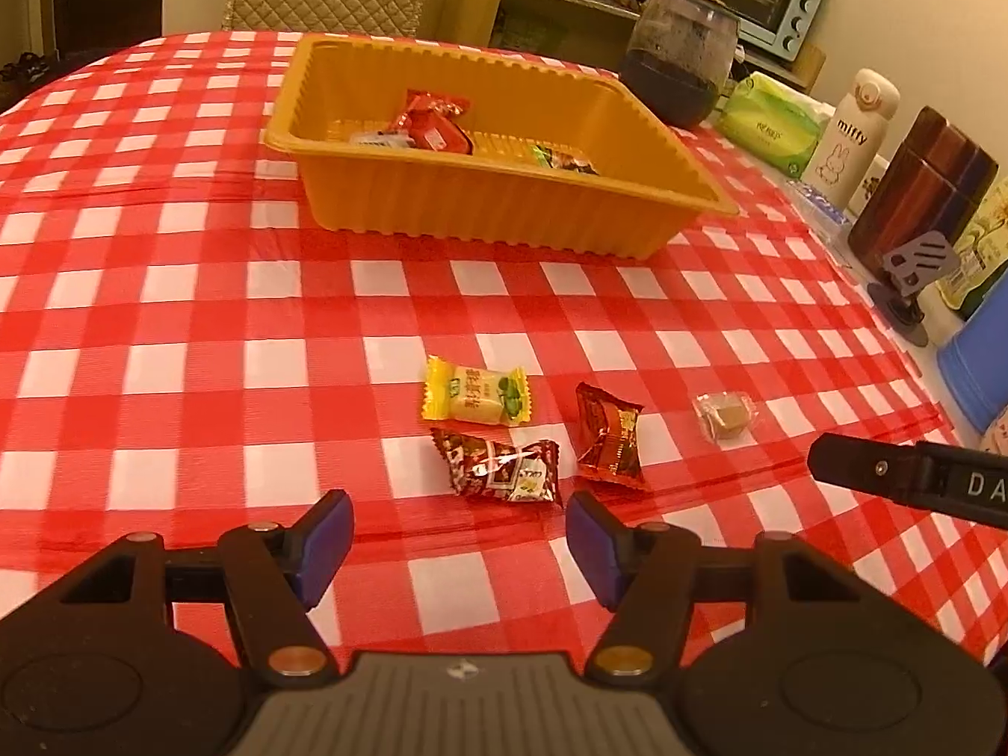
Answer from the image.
Question: Which thirds line could the orange plastic tray seen at (656,166) reach without crossing the centre of the frame: right or left?
Answer: right

Question: Would the centre of the photo get closer to the orange plastic tray seen at (656,166) if the orange plastic tray seen at (656,166) were nudged slightly rightward?
Answer: no

